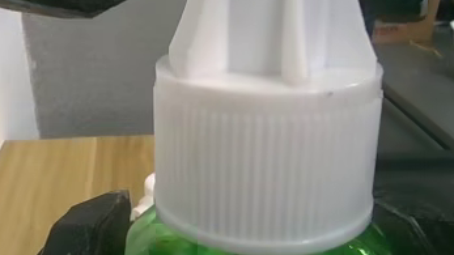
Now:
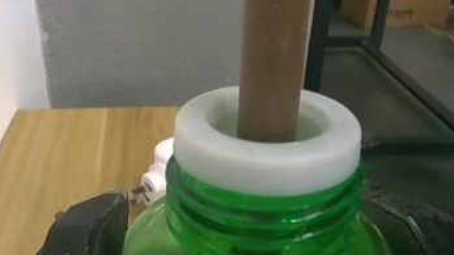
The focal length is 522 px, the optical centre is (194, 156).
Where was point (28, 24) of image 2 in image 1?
[15, 53]
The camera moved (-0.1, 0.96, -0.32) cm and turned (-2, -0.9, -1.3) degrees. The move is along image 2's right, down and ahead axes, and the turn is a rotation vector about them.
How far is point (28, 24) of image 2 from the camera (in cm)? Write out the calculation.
Same point in image 1: (15, 53)
Lens distortion: small
Corrected for the turn = (15, 53) rotated by (2, 0.9, 1.3) degrees = (25, 31)
Shift in y = 31 - 24 = 7 px, too small to triangulate
Depth by eye ≈ 62.7 cm
